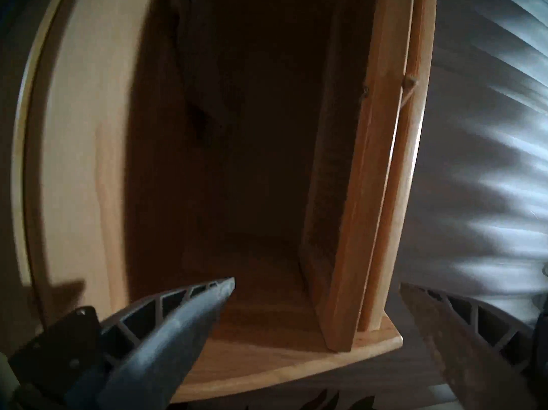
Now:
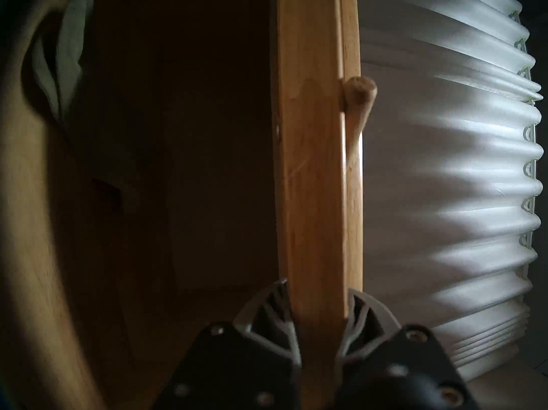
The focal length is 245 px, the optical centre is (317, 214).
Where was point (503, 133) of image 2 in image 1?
[547, 158]
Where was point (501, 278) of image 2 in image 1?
[517, 302]
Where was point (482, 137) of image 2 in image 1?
[526, 157]
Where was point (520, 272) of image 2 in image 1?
[537, 300]
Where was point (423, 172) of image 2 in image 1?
[462, 179]
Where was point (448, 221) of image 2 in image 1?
[478, 233]
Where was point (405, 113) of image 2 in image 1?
[455, 118]
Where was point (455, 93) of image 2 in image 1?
[508, 108]
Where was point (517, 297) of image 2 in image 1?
[529, 325]
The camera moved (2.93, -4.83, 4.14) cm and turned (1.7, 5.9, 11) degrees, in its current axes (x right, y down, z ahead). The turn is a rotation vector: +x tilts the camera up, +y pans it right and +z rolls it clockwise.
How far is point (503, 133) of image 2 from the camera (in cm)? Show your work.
Match in image 1: (547, 158)
Lens distortion: too large to triangulate
Depth: about 131.4 cm
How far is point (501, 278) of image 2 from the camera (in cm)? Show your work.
Match in image 1: (517, 302)
Lens distortion: too large to triangulate
Depth: about 148.2 cm
